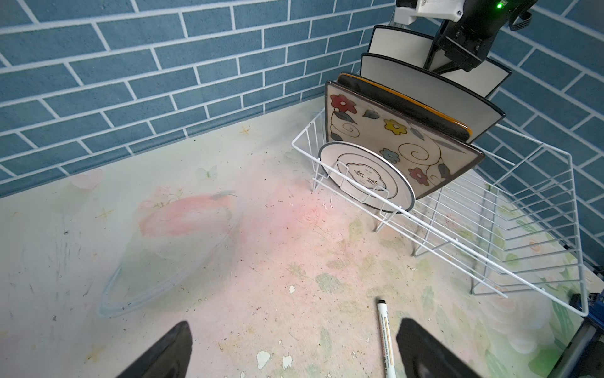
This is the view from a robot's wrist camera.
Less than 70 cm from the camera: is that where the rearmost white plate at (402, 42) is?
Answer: Yep
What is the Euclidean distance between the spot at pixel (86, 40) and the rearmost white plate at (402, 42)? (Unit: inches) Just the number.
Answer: 19.4
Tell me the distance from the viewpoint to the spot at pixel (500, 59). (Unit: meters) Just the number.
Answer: 0.460
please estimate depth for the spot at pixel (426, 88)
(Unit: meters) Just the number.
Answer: 0.307
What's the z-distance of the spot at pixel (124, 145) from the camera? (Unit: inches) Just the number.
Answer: 18.4
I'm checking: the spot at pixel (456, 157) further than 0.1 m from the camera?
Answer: Yep
